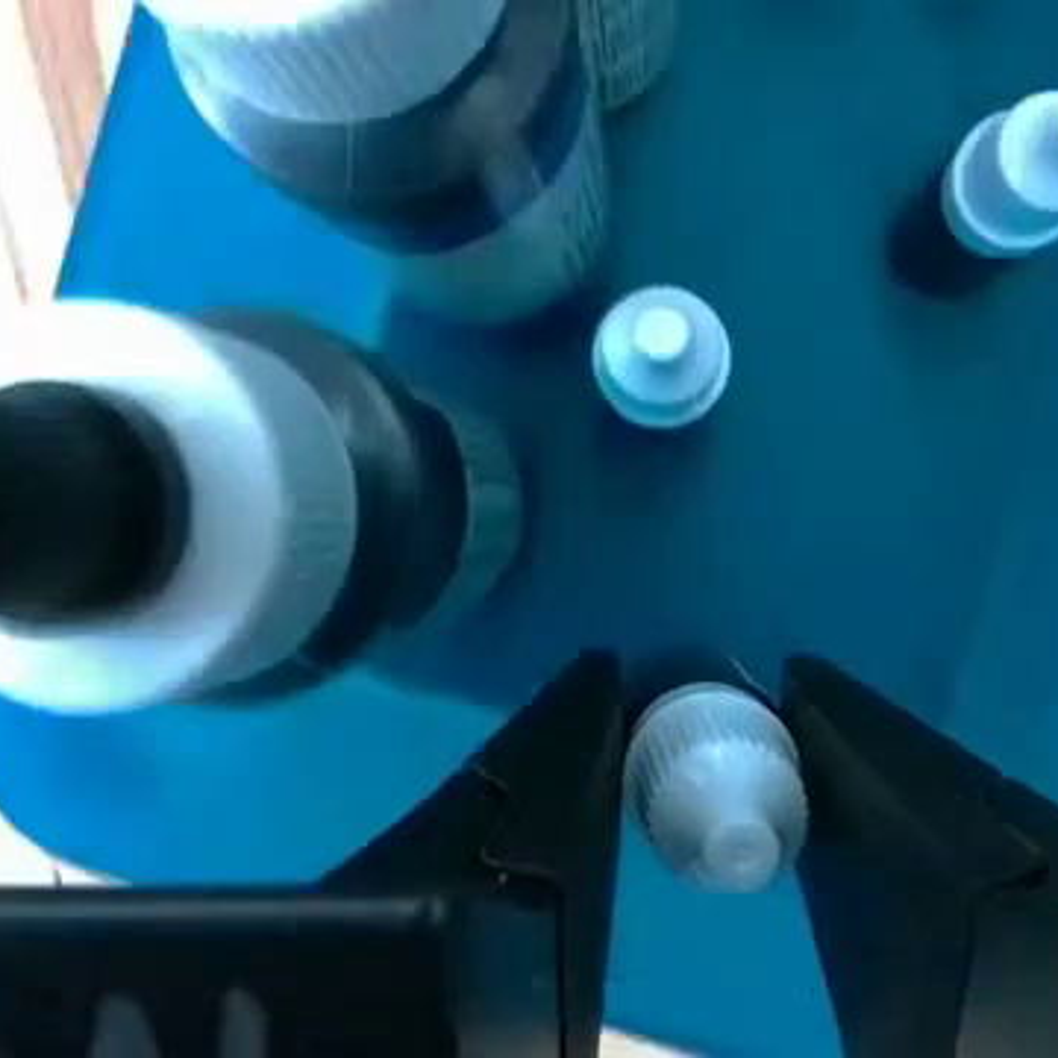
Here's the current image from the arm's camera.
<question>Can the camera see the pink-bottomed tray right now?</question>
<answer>nope</answer>
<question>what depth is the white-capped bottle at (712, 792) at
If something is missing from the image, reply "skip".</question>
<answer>about 3.5 inches</answer>
